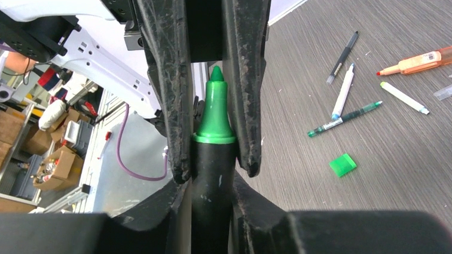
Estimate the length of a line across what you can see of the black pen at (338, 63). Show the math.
True size ~ 11.6 cm
Edge pixels: (327, 83), (358, 31)
Apparent size = sqrt((358 - 327)**2 + (83 - 31)**2) = 61 px
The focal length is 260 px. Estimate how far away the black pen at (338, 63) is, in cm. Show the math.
Distance from the camera = focal length * true size / apparent size = 260 * 11.6 / 61 = 49.4 cm
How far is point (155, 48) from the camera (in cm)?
8.4
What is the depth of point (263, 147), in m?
0.50
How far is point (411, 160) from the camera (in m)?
0.34
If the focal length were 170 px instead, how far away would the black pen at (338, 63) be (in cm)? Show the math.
Distance from the camera = focal length * true size / apparent size = 170 * 11.6 / 61 = 32.3 cm
